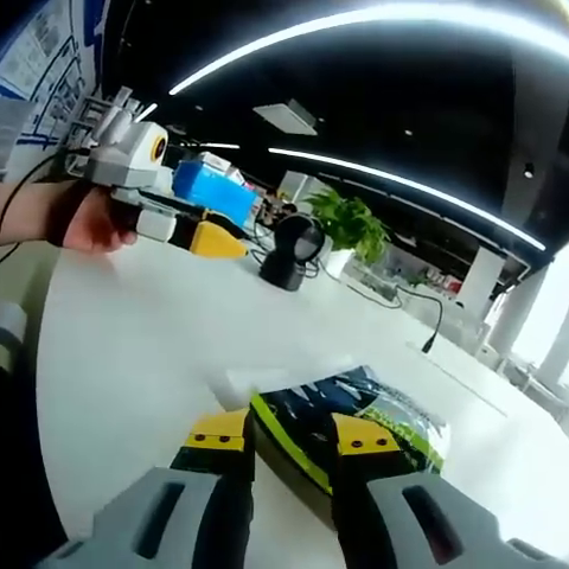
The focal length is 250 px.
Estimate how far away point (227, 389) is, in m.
0.153
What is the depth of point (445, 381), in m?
0.384
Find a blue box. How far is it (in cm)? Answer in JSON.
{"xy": [204, 186], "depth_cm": 58.6}
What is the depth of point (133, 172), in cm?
16.5
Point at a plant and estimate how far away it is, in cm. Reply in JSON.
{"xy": [349, 222], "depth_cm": 86.7}
